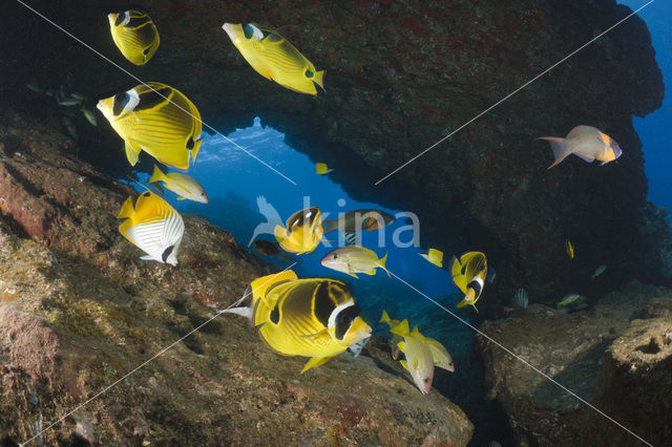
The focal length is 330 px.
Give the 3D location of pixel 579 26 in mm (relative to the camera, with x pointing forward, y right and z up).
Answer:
(6352, 4738, 3838)

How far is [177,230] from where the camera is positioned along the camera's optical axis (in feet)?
6.79

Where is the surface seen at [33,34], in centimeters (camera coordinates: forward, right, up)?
(596, -555, 347)

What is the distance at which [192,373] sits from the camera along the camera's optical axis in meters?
2.14

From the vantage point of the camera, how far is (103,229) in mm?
3289

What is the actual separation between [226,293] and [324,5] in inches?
207

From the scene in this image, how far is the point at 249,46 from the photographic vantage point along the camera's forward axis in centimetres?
195

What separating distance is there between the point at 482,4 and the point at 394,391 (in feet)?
20.7

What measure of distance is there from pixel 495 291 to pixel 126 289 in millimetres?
7975

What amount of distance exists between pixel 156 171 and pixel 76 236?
3.12 ft

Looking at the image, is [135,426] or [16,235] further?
[16,235]

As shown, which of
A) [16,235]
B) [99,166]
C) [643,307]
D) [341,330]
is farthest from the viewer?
[99,166]

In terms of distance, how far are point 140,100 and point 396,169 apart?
27.1 feet

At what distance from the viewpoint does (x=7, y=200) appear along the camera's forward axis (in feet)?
9.14

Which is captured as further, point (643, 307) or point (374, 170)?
point (374, 170)

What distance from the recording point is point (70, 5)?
5.90m

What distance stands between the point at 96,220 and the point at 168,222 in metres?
1.92

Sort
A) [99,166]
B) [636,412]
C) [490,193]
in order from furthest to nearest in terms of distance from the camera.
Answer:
[99,166]
[490,193]
[636,412]

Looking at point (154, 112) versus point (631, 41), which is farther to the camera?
point (631, 41)

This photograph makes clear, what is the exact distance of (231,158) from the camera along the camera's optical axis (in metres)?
50.2

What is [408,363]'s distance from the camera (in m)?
2.94

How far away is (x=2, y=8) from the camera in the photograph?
213 inches

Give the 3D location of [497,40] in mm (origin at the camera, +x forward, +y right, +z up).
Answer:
(6016, 2976, 3383)
